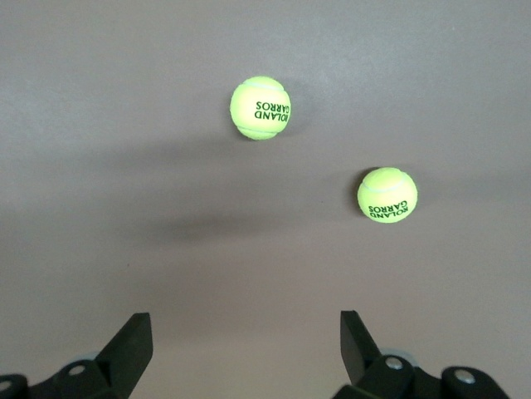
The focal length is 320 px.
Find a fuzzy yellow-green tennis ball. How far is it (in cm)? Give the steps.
Location: (260, 105)
Edge pixels: (244, 81), (277, 134)
Span in the image = sqrt((277 - 244)**2 + (134 - 81)**2) = 62 px
Actual span ~ 6.5 cm
Depth = focal length * actual span / span in the image = 320 * 6.5 / 62 = 33.5 cm
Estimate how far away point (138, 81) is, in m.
0.38
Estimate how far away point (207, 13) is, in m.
0.36
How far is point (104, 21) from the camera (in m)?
0.36
